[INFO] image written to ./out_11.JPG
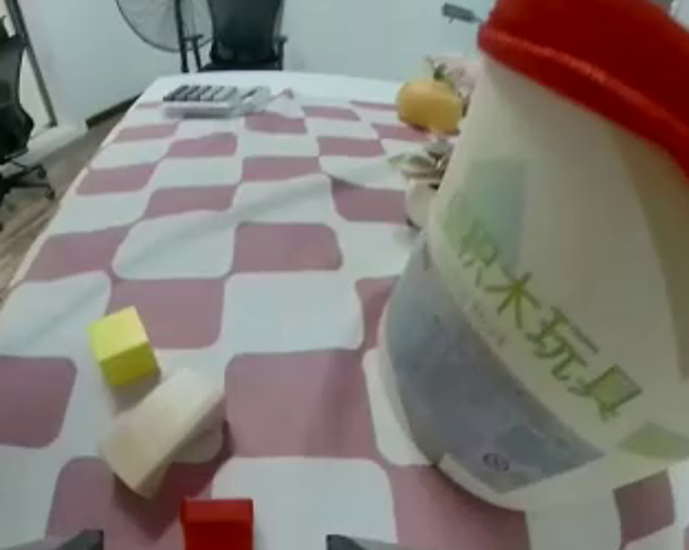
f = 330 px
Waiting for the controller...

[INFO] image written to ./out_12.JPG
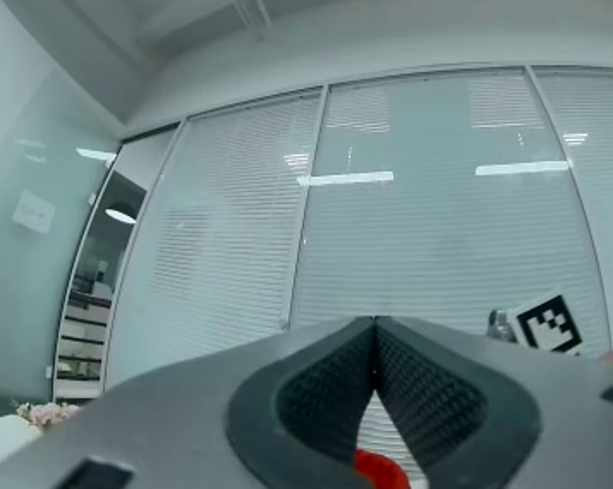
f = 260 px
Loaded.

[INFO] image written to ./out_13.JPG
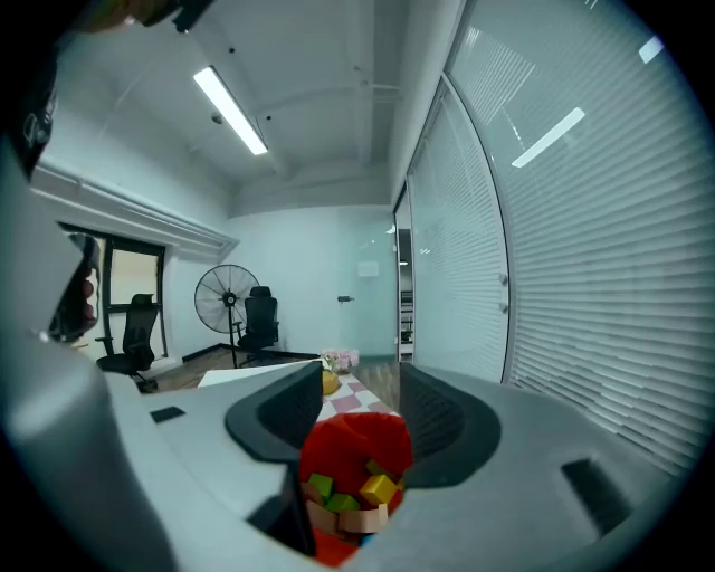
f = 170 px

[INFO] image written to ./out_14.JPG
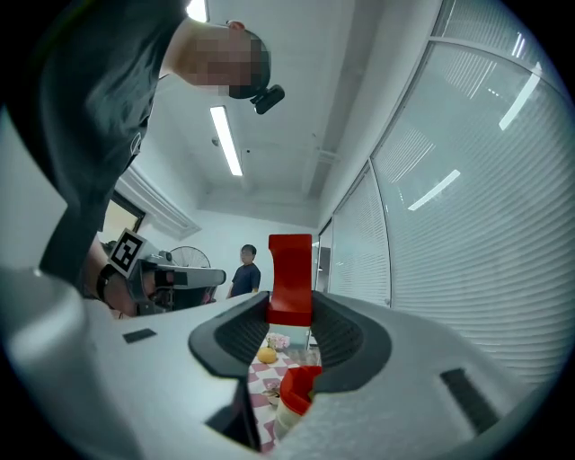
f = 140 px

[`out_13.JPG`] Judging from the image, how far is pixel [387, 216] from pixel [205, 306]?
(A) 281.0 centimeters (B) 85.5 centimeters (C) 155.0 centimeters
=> A
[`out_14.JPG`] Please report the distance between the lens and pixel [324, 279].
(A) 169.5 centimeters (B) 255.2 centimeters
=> B
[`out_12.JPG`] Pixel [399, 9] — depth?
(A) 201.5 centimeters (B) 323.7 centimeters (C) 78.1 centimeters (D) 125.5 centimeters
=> D
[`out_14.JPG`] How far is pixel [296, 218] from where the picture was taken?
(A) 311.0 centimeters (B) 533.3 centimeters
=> A
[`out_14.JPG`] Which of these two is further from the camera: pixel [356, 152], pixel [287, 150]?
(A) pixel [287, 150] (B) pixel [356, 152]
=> A
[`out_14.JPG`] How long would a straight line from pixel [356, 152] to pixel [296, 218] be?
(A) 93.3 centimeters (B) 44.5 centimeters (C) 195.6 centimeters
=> C
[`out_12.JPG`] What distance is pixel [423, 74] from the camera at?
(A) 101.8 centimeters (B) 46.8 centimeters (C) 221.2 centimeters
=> A
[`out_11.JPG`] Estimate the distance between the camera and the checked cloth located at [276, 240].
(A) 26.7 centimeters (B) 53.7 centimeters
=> A
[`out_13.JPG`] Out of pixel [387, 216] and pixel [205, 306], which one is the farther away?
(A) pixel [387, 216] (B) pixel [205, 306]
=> A
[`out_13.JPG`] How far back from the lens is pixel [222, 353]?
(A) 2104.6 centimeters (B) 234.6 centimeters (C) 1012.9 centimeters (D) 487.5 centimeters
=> B
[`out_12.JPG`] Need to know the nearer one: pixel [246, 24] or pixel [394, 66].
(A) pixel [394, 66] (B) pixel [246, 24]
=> A
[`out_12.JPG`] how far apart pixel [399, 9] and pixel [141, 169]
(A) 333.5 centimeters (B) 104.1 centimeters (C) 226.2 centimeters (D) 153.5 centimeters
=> C
